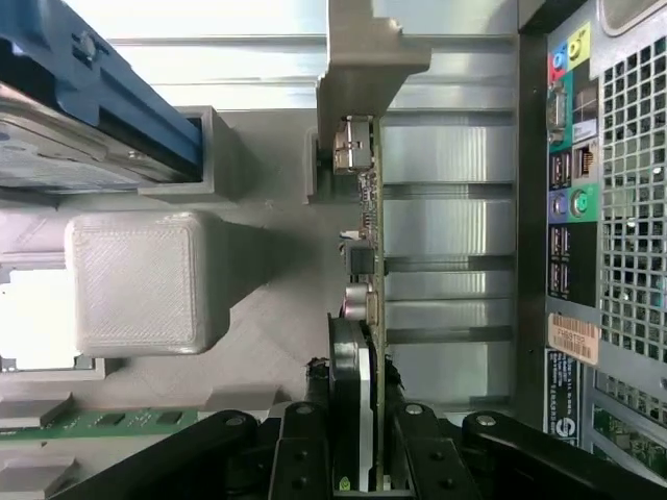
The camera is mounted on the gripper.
<question>dist the spot at pixel <189, 174> to the spot at pixel <238, 134>? (in centimetres)</question>
<answer>5.5</answer>
<question>What depth does the camera see the spot at pixel <466, 403> at? (in centimetres)</question>
<answer>23.0</answer>
<question>If I drew a straight line from the spot at pixel <473, 47> to the spot at pixel <606, 377>, how long would it be? (in centimetres)</question>
<answer>18.2</answer>
<question>What distance separates the spot at pixel <548, 232> from the camera? (in centimetres)</question>
<answer>20.7</answer>
<question>Has the spot at pixel <59, 345> got more than 9 cm of space between it and the camera? Write 1 for yes and 0 for no.</question>
<answer>1</answer>
<question>Which sits closer to the camera, the spot at pixel <238, 134> or the spot at pixel <189, 174>, in this frame?</question>
<answer>spot at pixel <189, 174></answer>
